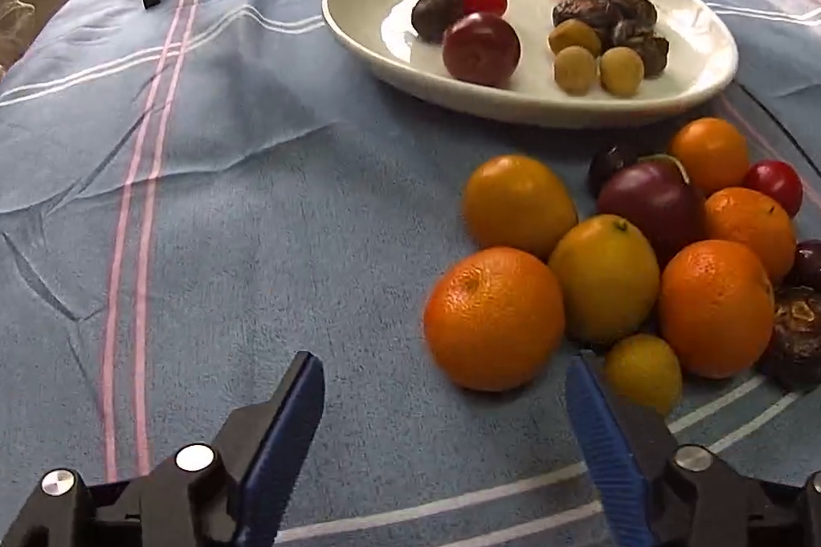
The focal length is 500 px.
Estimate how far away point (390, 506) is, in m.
0.125
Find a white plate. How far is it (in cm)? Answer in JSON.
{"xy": [368, 3], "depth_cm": 29.1}
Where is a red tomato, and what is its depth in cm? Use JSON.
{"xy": [778, 181], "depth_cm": 18.0}
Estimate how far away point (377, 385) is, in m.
0.151
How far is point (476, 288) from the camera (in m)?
0.135
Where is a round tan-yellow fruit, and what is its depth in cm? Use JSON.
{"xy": [604, 260], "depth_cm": 14.0}
